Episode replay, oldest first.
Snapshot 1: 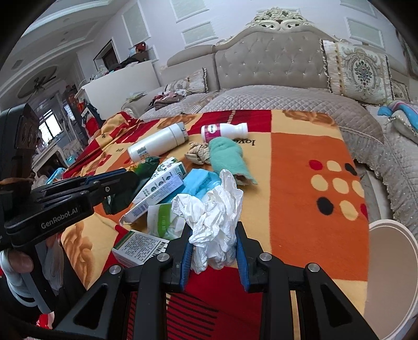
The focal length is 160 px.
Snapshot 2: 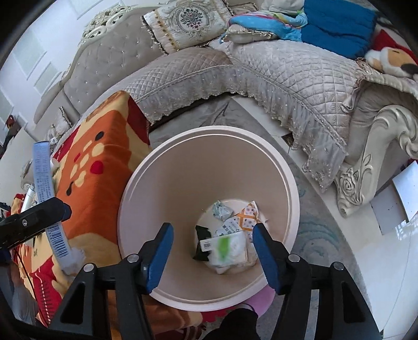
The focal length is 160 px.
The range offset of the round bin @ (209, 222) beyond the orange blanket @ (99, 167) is 22.3 centimeters.
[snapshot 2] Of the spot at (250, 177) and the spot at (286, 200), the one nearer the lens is the spot at (286, 200).
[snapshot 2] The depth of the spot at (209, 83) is 88.7 centimeters.
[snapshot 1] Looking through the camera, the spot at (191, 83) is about 151.4 centimeters away.
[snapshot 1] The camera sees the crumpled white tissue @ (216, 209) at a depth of 10.2 centimeters.
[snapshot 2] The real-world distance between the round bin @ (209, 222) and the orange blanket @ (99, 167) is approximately 30.9 centimeters.
